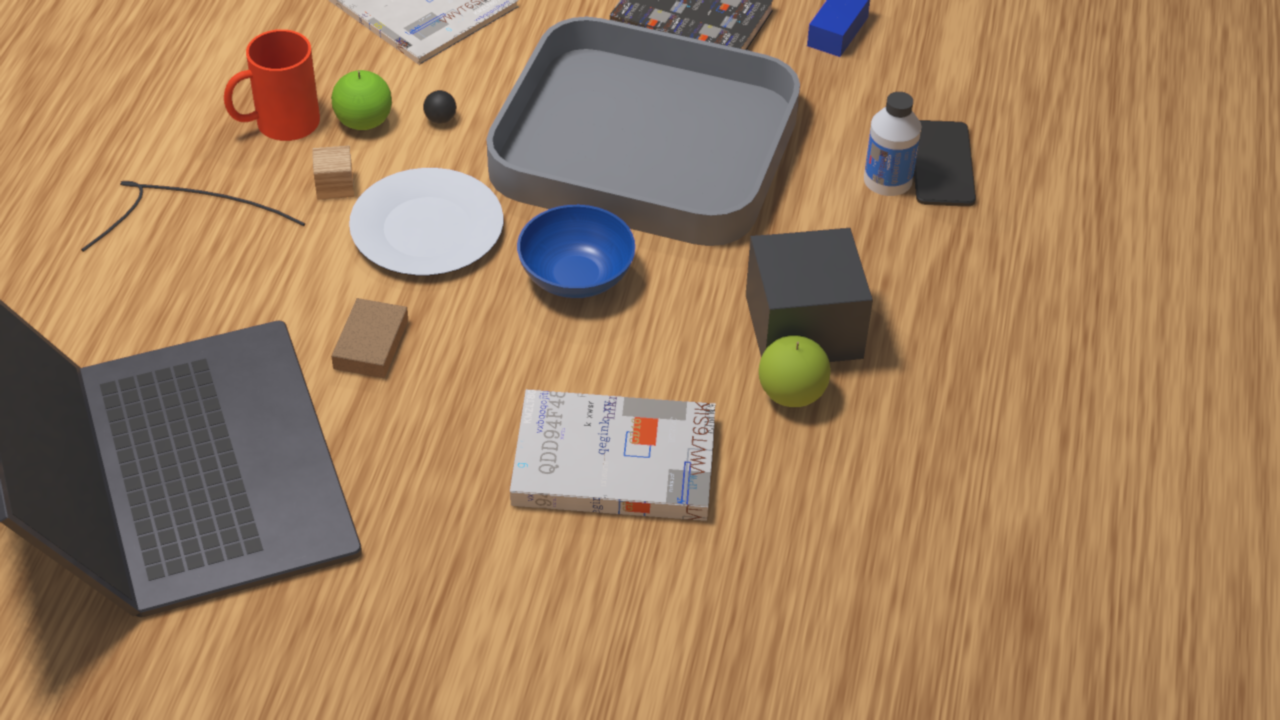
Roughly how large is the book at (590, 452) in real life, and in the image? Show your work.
True span ~ 19.4 cm
Edge pixels: (517, 447), (710, 462)
Apparent span = sqrt((710 - 517)**2 + (462 - 447)**2) = 194 px
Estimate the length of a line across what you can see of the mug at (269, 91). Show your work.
True span ~ 12.3 cm
Edge pixels: (262, 33), (275, 139)
Apparent span = sqrt((275 - 262)**2 + (139 - 33)**2) = 107 px
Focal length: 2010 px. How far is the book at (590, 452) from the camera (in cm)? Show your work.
Depth = focal length * true span / apparent span = 2010 * 19.4 / 194 = 201.0 cm
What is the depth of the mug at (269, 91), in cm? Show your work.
Depth = focal length * true span / apparent span = 2010 * 12.3 / 107 = 231.1 cm
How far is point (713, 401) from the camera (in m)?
2.10
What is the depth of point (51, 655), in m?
1.87
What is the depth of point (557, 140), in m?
2.36
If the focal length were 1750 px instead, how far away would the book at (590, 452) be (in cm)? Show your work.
Depth = focal length * true span / apparent span = 1750 * 19.4 / 194 = 175.0 cm
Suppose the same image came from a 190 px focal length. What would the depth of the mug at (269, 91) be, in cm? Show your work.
Depth = focal length * true span / apparent span = 190 * 12.3 / 107 = 21.8 cm
